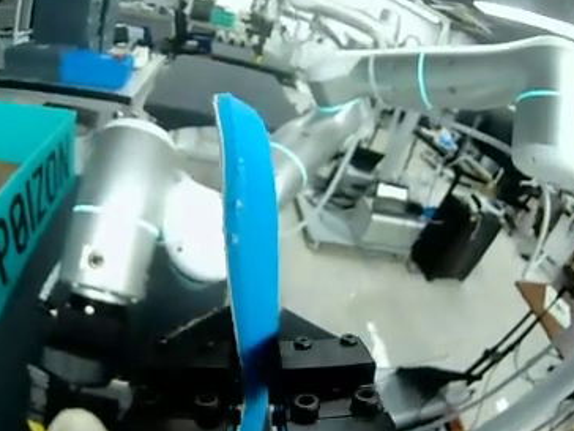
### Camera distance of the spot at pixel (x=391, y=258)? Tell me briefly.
Roughly 2.27 m from the viewpoint.

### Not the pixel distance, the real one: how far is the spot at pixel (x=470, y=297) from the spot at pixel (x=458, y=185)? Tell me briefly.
I get 0.86 m.

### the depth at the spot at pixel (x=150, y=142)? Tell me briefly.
The depth is 0.33 m.

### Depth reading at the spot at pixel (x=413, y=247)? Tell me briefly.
Around 2.19 m.

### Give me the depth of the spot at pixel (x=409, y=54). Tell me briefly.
About 0.46 m.

